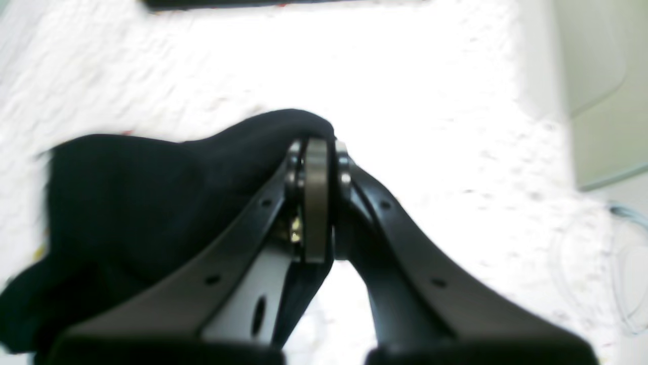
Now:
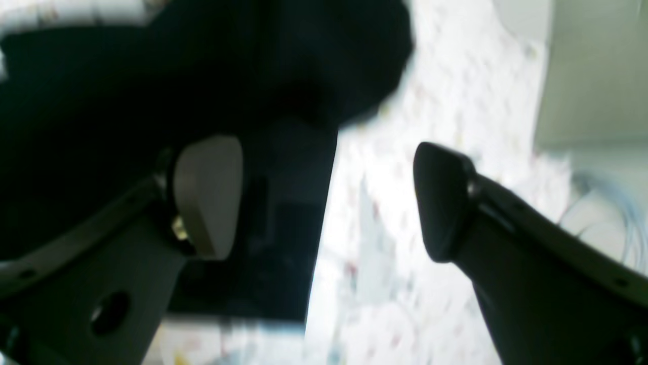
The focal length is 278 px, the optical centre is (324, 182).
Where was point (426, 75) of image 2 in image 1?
[485, 138]
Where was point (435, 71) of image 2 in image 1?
[490, 135]
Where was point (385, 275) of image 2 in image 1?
[488, 276]
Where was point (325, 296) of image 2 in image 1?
hidden
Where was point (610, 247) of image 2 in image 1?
out of view
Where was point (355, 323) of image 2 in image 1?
hidden
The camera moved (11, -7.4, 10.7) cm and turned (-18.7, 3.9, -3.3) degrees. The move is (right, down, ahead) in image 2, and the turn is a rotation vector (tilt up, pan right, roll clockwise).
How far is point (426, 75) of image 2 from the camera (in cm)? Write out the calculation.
Match in image 1: (485, 138)
Lens distortion: small
Without the rotation = (485, 138) rotated by (18.7, -3.9, 3.3) degrees = (481, 50)
Shift in x = 481 - 426 = 55 px
Pixels from centre = 481 - 324 = 157 px
Depth = (focal length * move right - pixels from centre * move ahead) / shift = (278 * 11 - 157 * 10.7) / 55 = (3058 - 1679.9) / 55 = 1378.1 / 55 = 25.1 cm
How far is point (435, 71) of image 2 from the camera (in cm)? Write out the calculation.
Match in image 1: (490, 135)
Lens distortion: small
Without the rotation = (490, 135) rotated by (18.7, -3.9, 3.3) degrees = (487, 47)
Shift in x = 487 - 435 = 52 px
Pixels from centre = 487 - 324 = 163 px
Depth = (focal length * move right - pixels from centre * move ahead) / shift = (278 * 11 - 163 * 10.7) / 52 = (3058 - 1744.1) / 52 = 1313.9 / 52 = 25.3 cm
